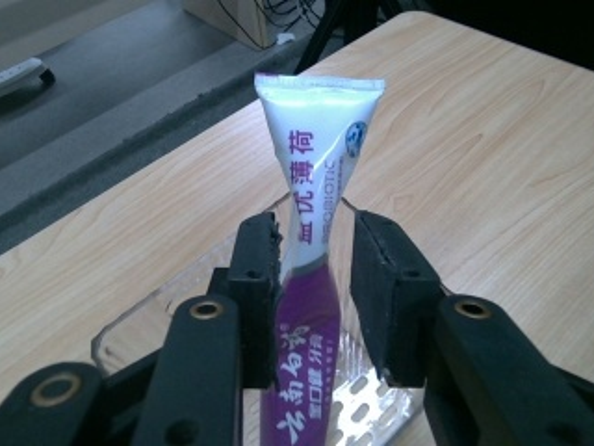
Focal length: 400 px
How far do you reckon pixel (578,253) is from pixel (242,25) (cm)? 160.0 centimeters.
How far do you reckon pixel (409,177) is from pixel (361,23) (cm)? 117.7 centimeters.
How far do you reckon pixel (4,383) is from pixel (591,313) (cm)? 36.4 centimeters.
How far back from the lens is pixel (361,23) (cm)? 132.0 centimeters.
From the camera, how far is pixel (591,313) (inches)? 9.8 inches.
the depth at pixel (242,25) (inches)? 62.7 inches.
